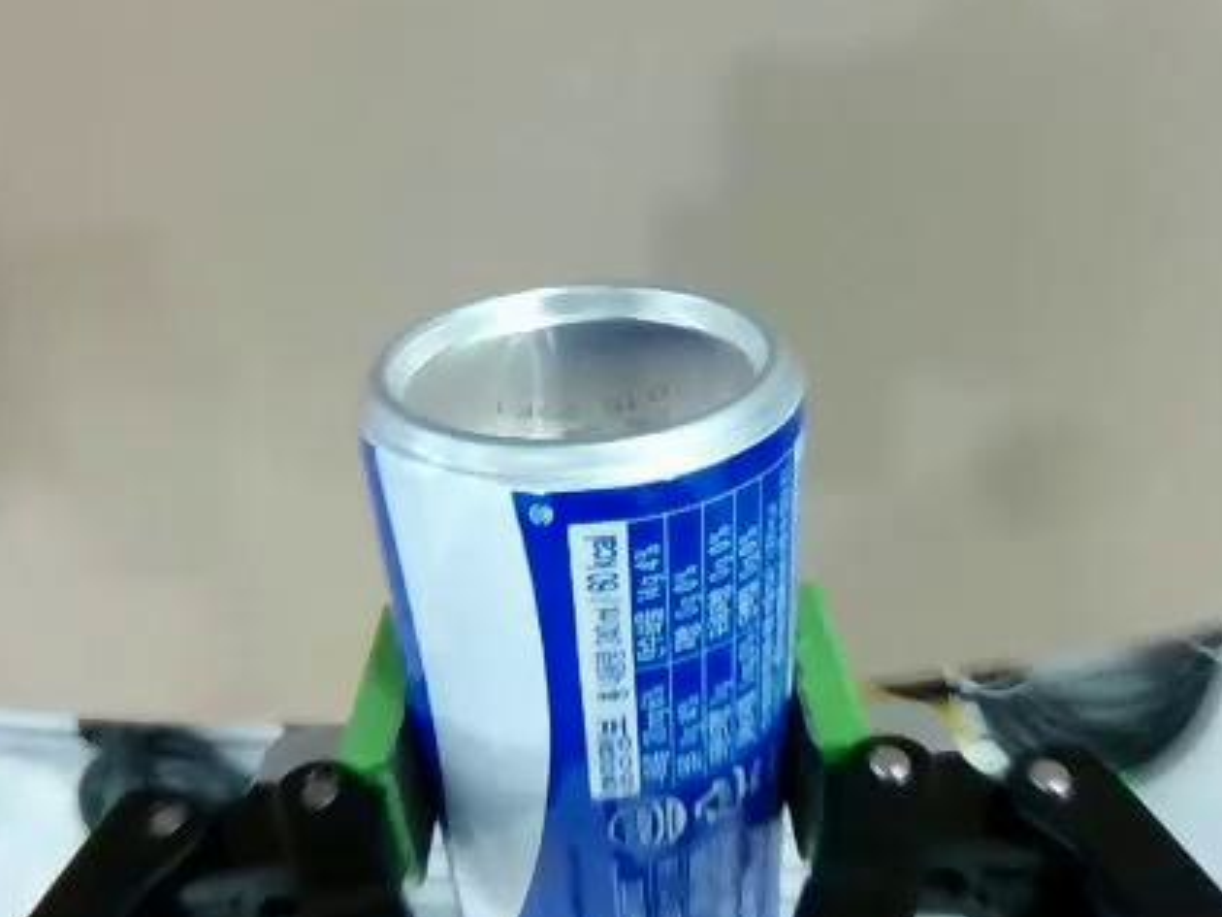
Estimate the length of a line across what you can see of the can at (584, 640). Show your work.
Real span ≈ 4.2 cm
Edges: (400, 640), (789, 640)
Span in the image = 789 − 400 = 389 px
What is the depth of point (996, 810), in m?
0.10
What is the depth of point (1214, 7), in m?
0.28
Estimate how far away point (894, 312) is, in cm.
32.9
